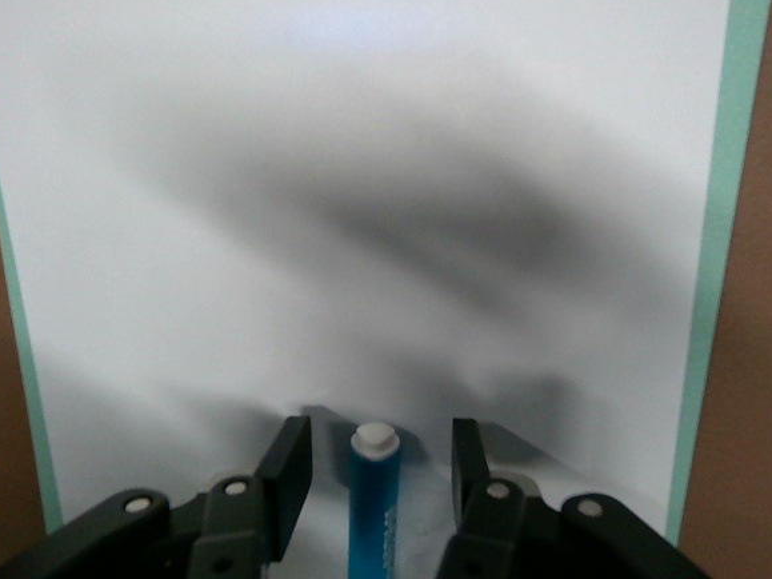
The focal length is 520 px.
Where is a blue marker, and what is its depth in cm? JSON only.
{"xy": [374, 506], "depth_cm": 15.9}
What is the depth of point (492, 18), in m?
0.136
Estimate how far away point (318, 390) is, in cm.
16.5
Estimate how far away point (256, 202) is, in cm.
15.3
